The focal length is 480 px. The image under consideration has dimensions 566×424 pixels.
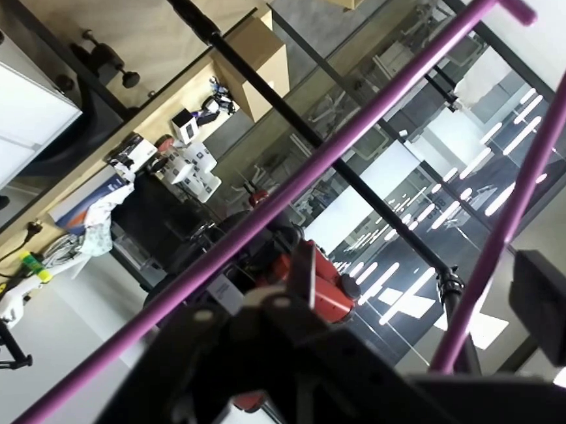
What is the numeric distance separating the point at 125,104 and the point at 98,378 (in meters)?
1.314

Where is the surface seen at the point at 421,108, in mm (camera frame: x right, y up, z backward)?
(1244, 931, -4203)

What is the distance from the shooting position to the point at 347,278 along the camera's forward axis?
2.381 metres

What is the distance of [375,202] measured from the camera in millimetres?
725

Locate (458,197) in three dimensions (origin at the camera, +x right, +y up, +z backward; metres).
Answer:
(1.370, 0.112, -3.619)

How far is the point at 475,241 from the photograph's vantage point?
360.2 centimetres

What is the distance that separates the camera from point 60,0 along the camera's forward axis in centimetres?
192.8

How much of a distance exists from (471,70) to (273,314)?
380.3 cm

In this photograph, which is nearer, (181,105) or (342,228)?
(181,105)

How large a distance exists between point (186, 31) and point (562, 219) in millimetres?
2757

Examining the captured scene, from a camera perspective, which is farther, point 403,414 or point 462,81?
point 462,81

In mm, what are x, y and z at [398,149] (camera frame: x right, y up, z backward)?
(765, 416, -3123)

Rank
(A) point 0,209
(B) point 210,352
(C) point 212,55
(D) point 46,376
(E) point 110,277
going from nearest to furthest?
(B) point 210,352, (C) point 212,55, (D) point 46,376, (A) point 0,209, (E) point 110,277

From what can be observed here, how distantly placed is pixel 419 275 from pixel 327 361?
391.2 centimetres

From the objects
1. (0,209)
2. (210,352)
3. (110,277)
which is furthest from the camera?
(110,277)

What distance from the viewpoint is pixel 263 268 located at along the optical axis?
226.6cm

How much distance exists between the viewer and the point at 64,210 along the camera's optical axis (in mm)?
1569

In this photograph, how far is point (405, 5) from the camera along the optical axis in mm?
5025

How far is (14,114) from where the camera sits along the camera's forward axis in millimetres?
1309

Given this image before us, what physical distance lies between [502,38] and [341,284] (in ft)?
6.844

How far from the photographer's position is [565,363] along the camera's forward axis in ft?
0.410

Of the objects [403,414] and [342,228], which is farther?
[342,228]

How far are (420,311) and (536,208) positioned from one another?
1.194 meters
